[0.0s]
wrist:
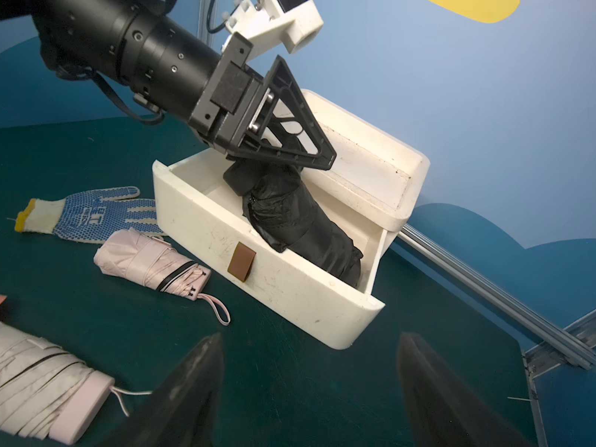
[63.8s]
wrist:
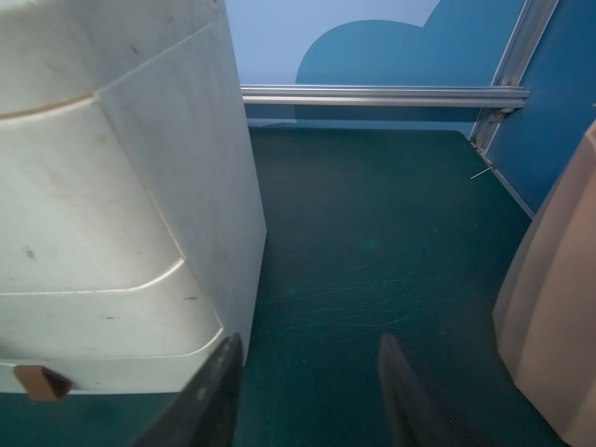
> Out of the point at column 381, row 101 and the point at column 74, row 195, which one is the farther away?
The point at column 381, row 101 lies farther out.
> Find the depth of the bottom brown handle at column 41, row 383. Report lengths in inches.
It's 7.1 in away.
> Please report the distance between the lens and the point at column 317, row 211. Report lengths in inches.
Around 15.1 in.
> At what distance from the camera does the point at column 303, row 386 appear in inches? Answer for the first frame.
Looks like 15.0 in.
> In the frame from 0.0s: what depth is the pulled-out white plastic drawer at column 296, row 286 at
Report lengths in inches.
Close to 10.2 in.
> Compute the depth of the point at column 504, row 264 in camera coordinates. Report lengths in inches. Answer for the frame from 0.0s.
Roughly 21.8 in.
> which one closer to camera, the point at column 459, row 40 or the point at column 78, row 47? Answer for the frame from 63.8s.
The point at column 78, row 47 sits closer.
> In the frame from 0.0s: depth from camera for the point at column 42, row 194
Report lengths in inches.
18.2 in, roughly.
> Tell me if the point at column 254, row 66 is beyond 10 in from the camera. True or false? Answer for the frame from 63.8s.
True.
